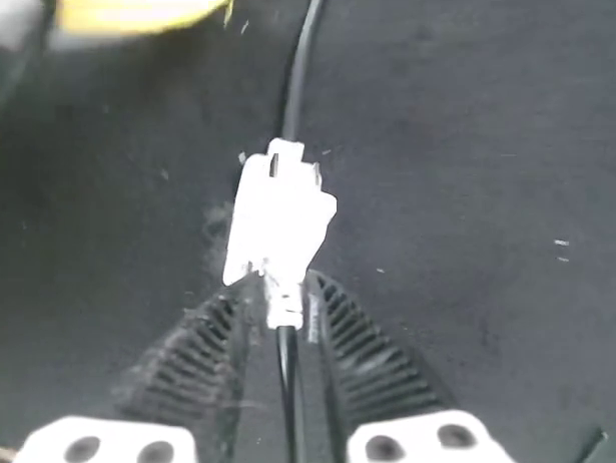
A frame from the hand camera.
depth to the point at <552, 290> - 7.9 inches
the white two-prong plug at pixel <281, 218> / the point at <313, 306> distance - 1.4 inches
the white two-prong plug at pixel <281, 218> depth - 5.7 inches
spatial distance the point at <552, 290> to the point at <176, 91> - 6.9 inches
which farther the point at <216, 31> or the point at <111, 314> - the point at <111, 314>
